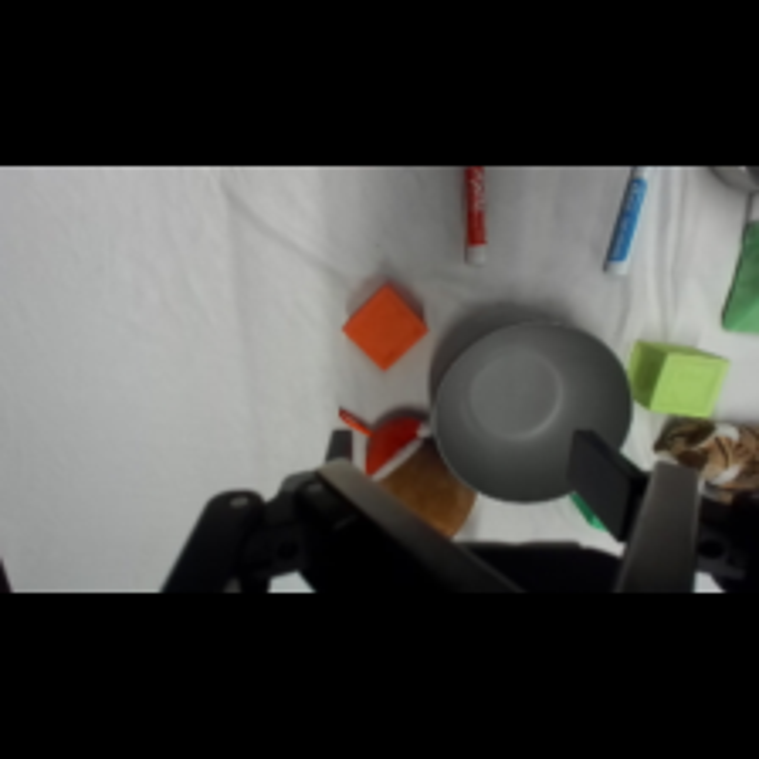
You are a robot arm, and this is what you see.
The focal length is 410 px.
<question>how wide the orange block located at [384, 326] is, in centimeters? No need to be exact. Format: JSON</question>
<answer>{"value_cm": 6}</answer>
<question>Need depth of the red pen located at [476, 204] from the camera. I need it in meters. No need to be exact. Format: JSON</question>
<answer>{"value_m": 0.37}</answer>
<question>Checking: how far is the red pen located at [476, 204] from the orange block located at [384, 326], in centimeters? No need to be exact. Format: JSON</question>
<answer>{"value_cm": 14}</answer>
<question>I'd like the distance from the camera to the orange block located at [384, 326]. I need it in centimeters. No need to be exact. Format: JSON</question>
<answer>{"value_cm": 37}</answer>
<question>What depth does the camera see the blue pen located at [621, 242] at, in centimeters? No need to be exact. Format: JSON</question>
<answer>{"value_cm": 37}</answer>
